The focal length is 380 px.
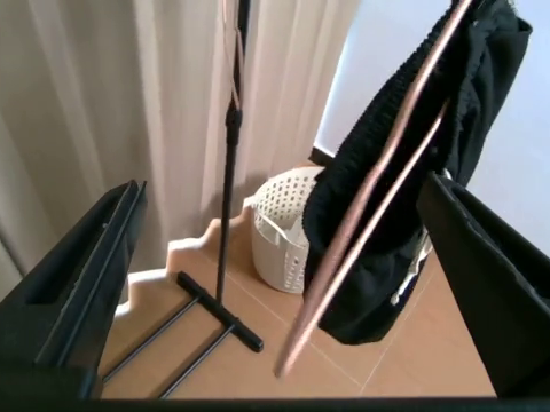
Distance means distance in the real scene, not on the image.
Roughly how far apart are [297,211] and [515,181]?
2.610ft

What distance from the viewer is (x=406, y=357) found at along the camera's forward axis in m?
1.303

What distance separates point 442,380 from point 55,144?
53.02 inches

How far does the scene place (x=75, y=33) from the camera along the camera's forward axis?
0.636m

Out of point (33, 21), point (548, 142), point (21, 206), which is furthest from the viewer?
point (548, 142)

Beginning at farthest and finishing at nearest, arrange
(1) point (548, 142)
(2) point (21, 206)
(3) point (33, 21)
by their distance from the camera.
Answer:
(1) point (548, 142), (2) point (21, 206), (3) point (33, 21)

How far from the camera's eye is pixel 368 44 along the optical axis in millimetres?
1275

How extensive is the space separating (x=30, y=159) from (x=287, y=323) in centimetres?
96.2

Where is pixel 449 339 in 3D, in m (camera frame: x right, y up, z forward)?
(0.638, -0.489, 1.378)

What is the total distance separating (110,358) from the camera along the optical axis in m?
1.132

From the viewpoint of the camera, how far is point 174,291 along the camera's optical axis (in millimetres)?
1336

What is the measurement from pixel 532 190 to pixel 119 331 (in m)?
1.510

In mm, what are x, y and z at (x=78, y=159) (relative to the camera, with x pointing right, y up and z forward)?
(-430, 102, 786)

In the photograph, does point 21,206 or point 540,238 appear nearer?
point 21,206

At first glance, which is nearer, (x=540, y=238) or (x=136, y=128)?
(x=136, y=128)

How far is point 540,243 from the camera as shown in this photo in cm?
143.0

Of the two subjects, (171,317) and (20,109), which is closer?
(20,109)

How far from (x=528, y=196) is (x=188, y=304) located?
1275 mm

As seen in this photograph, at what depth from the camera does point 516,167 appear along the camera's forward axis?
1338 millimetres

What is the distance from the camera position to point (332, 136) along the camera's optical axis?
1551mm

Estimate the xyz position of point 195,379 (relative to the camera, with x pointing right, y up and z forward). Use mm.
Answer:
(-250, -544, 1139)

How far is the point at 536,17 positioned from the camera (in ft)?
3.592

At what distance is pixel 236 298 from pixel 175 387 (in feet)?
1.236
